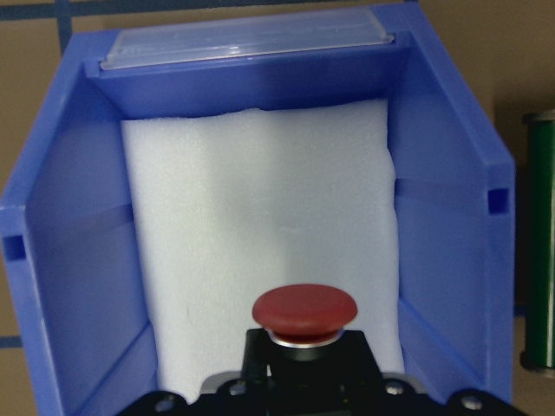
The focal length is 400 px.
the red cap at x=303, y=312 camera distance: 14.6 cm.
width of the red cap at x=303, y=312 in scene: 3.9 cm.
